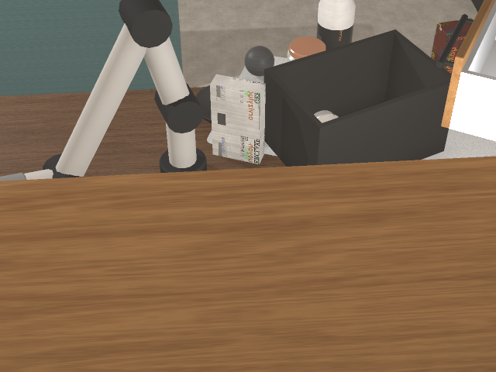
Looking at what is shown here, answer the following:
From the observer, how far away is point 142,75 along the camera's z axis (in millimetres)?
3162

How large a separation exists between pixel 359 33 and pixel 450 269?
2659mm

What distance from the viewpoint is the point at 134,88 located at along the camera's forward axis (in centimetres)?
320.1

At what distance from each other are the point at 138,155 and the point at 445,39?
0.64 metres

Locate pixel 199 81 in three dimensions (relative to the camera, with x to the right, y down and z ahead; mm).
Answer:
(-198, -426, 3270)

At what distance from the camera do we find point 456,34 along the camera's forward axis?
1270 millimetres

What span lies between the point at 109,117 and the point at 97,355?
0.46 m

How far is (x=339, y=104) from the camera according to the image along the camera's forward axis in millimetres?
1644

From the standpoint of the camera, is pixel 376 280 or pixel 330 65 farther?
pixel 330 65

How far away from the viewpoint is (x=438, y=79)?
1.51m

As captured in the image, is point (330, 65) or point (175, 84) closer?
point (175, 84)

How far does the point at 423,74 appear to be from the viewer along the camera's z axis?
154.9 cm

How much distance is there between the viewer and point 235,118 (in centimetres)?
150.0

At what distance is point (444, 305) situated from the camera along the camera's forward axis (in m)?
1.05

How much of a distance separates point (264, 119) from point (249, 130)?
3.8 cm

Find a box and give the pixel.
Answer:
(238, 118)

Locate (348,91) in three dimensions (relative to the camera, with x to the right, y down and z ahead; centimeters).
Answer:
(20.5, -19.2, 163.5)

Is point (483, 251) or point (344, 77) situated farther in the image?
point (344, 77)
